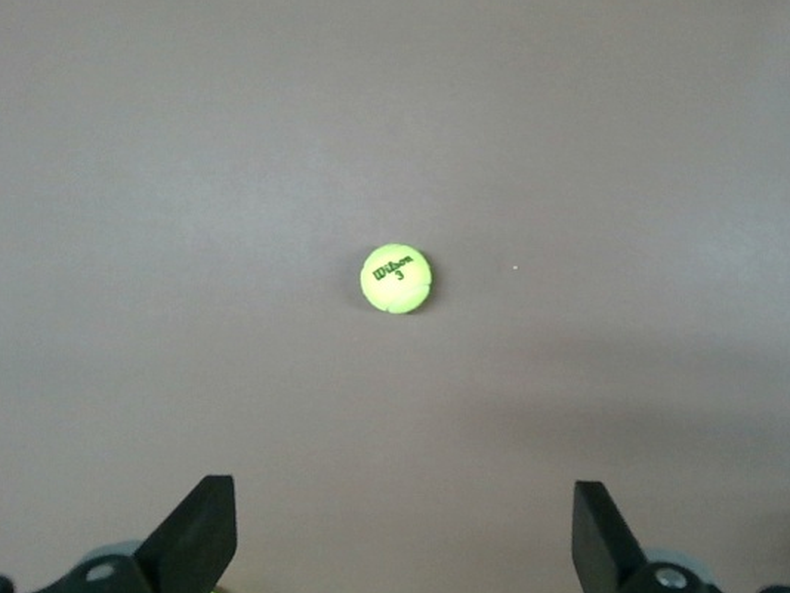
what's the in-plane offset to the tennis ball at pixel (x=395, y=274) from the tool tip's line 3.3 cm to the left and 5.0 cm up.
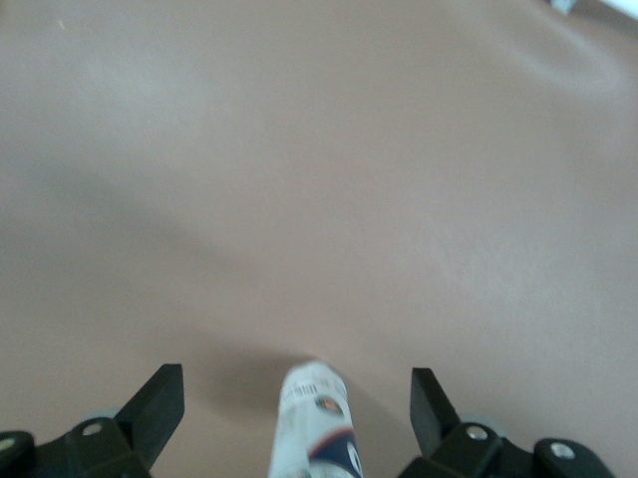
what's the in-plane offset to the can from the tool tip's line 0.4 cm to the right and 10.1 cm down.
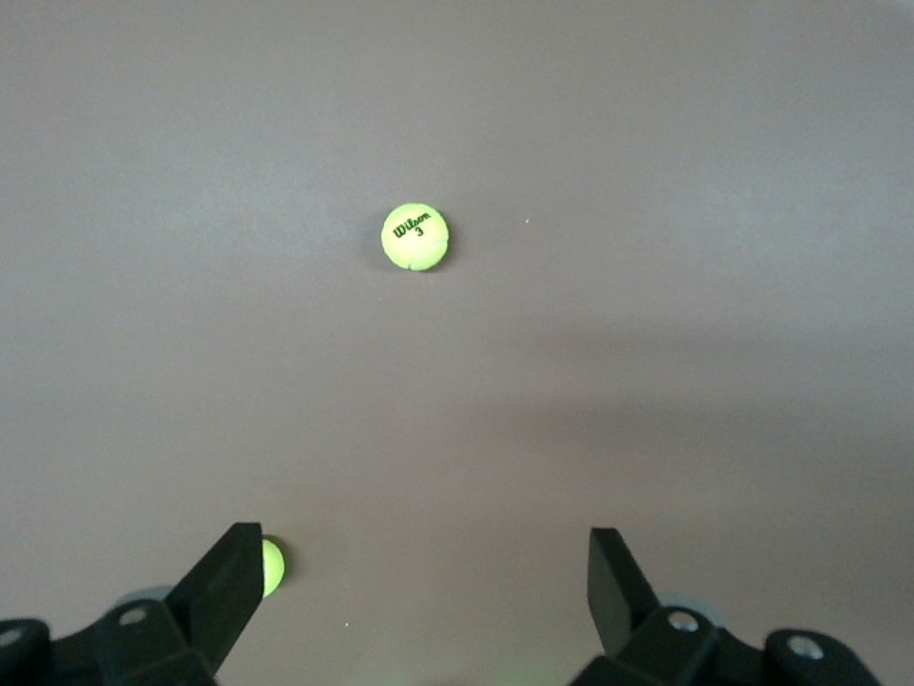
what's the in-plane offset to the tennis ball at pixel (x=414, y=235) from the tool tip's line 3.6 cm to the left and 14.1 cm up.
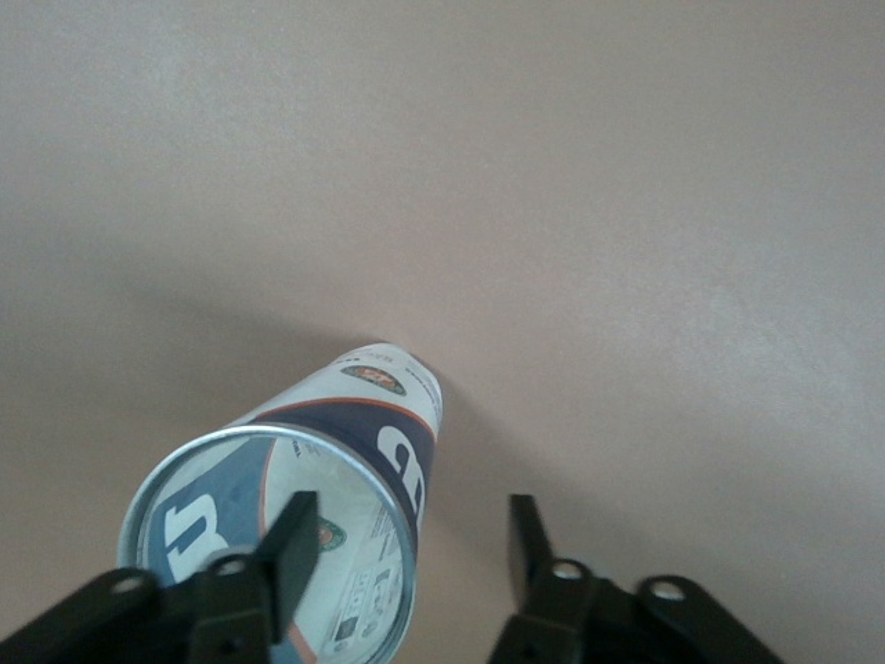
what's the in-plane offset to the can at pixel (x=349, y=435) from the tool tip's line 1.7 cm to the left and 3.6 cm up.
